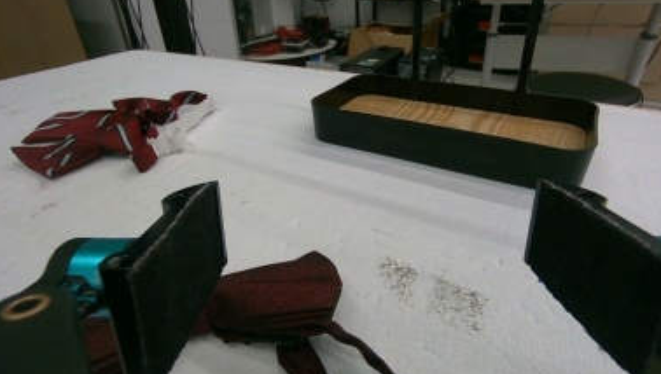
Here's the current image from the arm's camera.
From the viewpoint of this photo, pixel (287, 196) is twenty-four centimetres away.
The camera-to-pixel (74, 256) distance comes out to seven centimetres.
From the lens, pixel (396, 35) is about two hundred forty-four centimetres away.
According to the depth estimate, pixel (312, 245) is twenty centimetres from the camera.
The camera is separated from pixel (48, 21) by one hundred sixty-five centimetres.
